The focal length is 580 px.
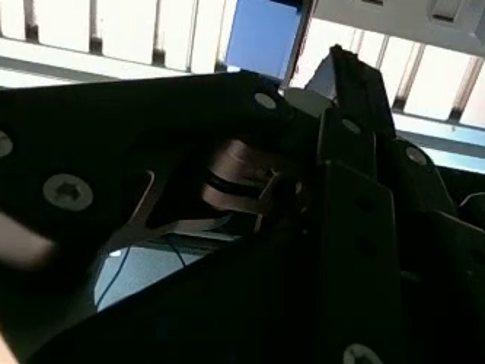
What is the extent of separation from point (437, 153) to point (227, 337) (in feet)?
1.135

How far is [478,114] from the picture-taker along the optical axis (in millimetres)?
368

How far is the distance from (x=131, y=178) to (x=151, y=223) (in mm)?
13

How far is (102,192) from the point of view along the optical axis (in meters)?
0.080

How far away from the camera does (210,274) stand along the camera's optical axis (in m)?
0.079

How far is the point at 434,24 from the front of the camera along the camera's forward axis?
0.318 metres

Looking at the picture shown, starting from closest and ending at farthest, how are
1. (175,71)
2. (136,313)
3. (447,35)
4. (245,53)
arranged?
(136,313), (245,53), (447,35), (175,71)

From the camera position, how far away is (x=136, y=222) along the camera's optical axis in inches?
4.01

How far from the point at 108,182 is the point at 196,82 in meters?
0.034

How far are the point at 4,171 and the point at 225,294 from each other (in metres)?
0.032

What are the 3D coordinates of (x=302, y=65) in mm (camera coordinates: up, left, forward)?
(74, -38, 361)

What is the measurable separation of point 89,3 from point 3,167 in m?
0.298

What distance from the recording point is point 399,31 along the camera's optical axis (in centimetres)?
33.0

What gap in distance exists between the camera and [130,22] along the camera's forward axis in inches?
14.02

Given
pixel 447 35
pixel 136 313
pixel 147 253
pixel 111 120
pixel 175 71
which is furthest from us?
pixel 147 253

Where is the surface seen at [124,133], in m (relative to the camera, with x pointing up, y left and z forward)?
(0.008, 0.018, 0.092)

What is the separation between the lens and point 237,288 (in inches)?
3.08

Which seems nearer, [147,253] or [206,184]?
[206,184]

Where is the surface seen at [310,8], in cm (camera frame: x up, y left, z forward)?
(5.6, -2.2, 18.1)

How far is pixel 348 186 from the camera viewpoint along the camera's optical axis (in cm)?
9.4

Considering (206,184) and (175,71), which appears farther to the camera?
(175,71)

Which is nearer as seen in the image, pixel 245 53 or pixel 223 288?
pixel 223 288

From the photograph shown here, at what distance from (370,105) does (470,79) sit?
0.820ft
